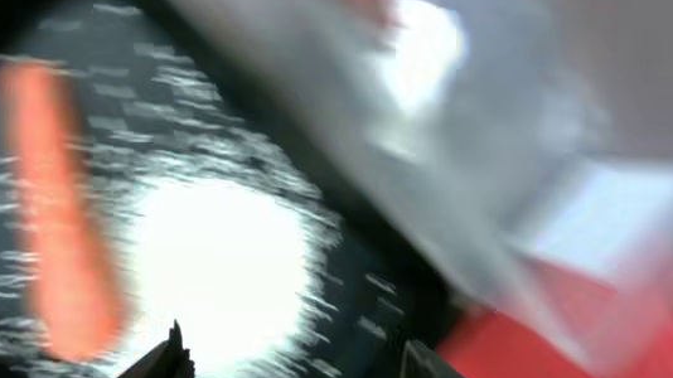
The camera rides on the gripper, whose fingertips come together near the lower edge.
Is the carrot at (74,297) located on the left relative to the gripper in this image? Yes.
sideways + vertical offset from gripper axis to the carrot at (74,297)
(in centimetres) left: 8.7, then down: 2.9
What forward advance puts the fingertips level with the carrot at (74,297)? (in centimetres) 6.1
